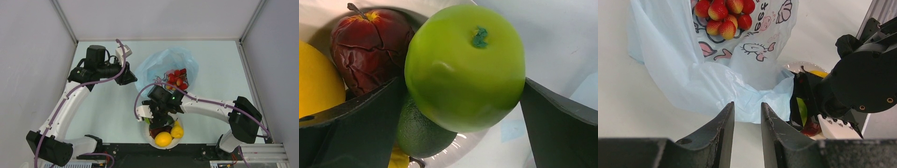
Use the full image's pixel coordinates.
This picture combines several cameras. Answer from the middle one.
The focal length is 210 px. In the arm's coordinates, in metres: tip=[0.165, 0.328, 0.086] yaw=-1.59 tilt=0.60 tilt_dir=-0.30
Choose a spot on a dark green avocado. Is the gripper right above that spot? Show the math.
Dark green avocado: pixel (421, 131)
Spot straight below the gripper: (461, 80)
Offset right in the image ≈ -0.031 m
Offset up in the image ≈ -0.037 m
Image right, in the arm's axes = (cos(yaw), sin(yaw)) = (cos(-1.59), sin(-1.59)) = (-0.019, -1.000)
Image up, in the arm's axes = (-sin(yaw), cos(yaw)) = (1.000, -0.019)
Move = offset right × image right + offset up × image up = -0.031 × (-0.019, -1.000) + (-0.037) × (1.000, -0.019) = (-0.036, 0.032) m
Target = tip + move = (0.165, 0.328) + (-0.036, 0.032) = (0.129, 0.360) m
Distance to move = √((-0.036)² + 0.032²) = 0.048 m
Lined up (within 0.02 m)? 0.048 ≥ 0.02, so no
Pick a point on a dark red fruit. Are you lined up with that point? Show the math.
Dark red fruit: pixel (371, 53)
Spot straight below the gripper: (461, 80)
Offset right in the image ≈ -0.058 m
Offset up in the image ≈ 0.026 m
Image right, in the arm's axes = (cos(yaw), sin(yaw)) = (cos(-1.59), sin(-1.59)) = (-0.019, -1.000)
Image up, in the arm's axes = (-sin(yaw), cos(yaw)) = (1.000, -0.019)
Move = offset right × image right + offset up × image up = -0.058 × (-0.019, -1.000) + 0.026 × (1.000, -0.019) = (0.027, 0.058) m
Target = tip + move = (0.165, 0.328) + (0.027, 0.058) = (0.192, 0.386) m
Distance to move = √(0.027² + 0.058²) = 0.064 m
Lined up (within 0.02 m)? 0.064 ≥ 0.02, so no
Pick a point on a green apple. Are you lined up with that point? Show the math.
Green apple: pixel (466, 66)
Spot straight below the gripper: (461, 80)
Offset right in the image ≈ -0.004 m
Offset up in the image ≈ 0.026 m
Image right, in the arm's axes = (cos(yaw), sin(yaw)) = (cos(-1.59), sin(-1.59)) = (-0.019, -1.000)
Image up, in the arm's axes = (-sin(yaw), cos(yaw)) = (1.000, -0.019)
Move = offset right × image right + offset up × image up = -0.004 × (-0.019, -1.000) + 0.026 × (1.000, -0.019) = (0.026, 0.004) m
Target = tip + move = (0.165, 0.328) + (0.026, 0.004) = (0.191, 0.332) m
Distance to move = √(0.026² + 0.004²) = 0.026 m
Lined up (within 0.02 m)? 0.026 ≥ 0.02, so no
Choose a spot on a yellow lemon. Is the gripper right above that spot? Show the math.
Yellow lemon: pixel (310, 82)
Spot straight below the gripper: (461, 80)
Offset right in the image ≈ -0.093 m
Offset up in the image ≈ 0.011 m
Image right, in the arm's axes = (cos(yaw), sin(yaw)) = (cos(-1.59), sin(-1.59)) = (-0.019, -1.000)
Image up, in the arm's axes = (-sin(yaw), cos(yaw)) = (1.000, -0.019)
Move = offset right × image right + offset up × image up = -0.093 × (-0.019, -1.000) + 0.011 × (1.000, -0.019) = (0.013, 0.093) m
Target = tip + move = (0.165, 0.328) + (0.013, 0.093) = (0.178, 0.421) m
Distance to move = √(0.013² + 0.093²) = 0.094 m
Lined up (within 0.02 m)? 0.094 ≥ 0.02, so no
